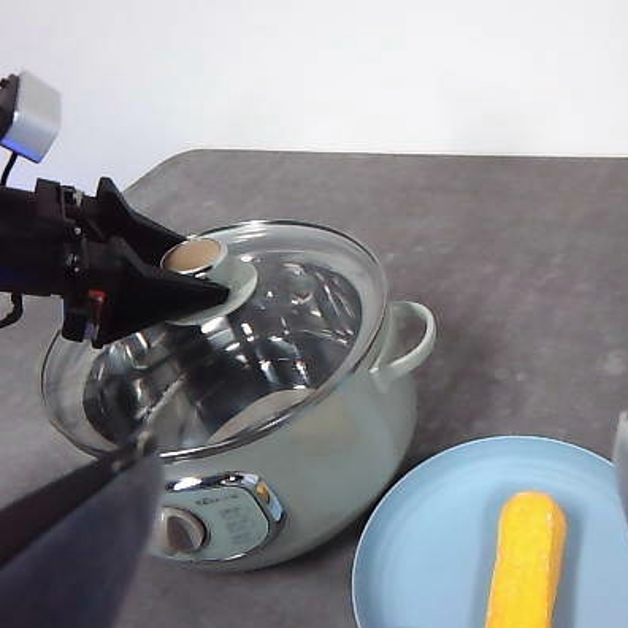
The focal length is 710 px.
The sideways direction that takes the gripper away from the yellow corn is left.
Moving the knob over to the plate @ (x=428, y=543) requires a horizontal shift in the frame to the right.
